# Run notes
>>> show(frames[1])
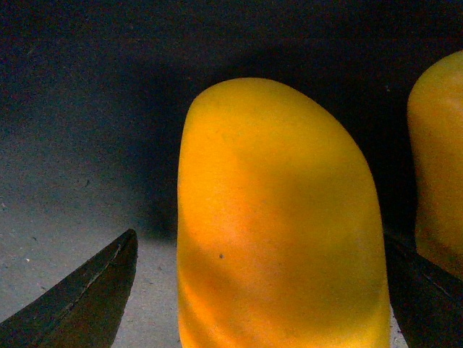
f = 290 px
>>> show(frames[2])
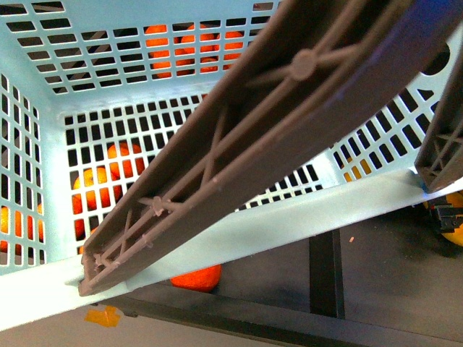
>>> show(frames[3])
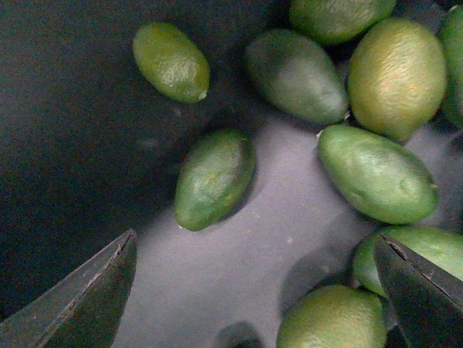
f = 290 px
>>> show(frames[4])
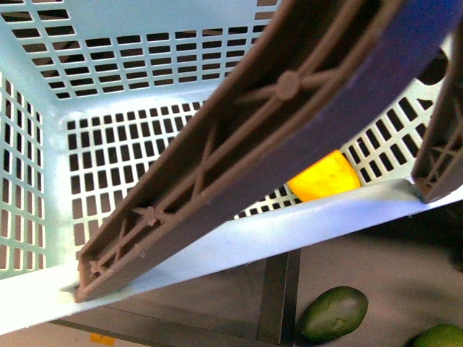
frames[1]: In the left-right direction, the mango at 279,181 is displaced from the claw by four millimetres right.
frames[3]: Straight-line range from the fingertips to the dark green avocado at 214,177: one hundred twenty-eight millimetres.
